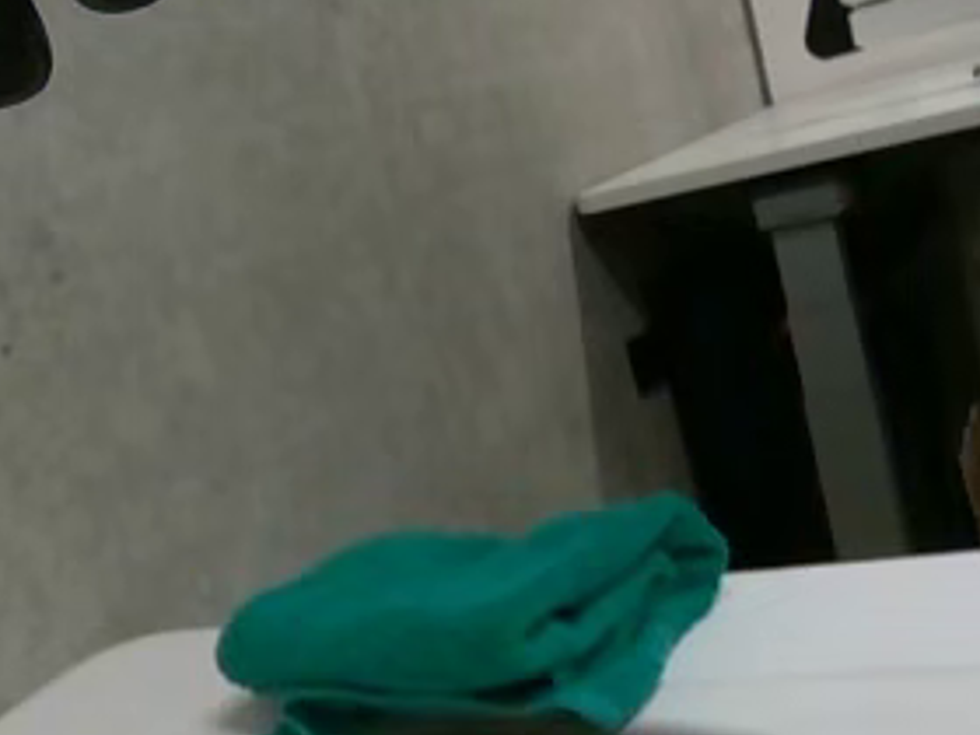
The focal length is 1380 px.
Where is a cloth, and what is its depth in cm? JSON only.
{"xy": [411, 628], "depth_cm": 60.8}
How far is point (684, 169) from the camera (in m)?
1.761
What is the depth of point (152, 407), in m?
1.007
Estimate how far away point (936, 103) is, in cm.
173.3
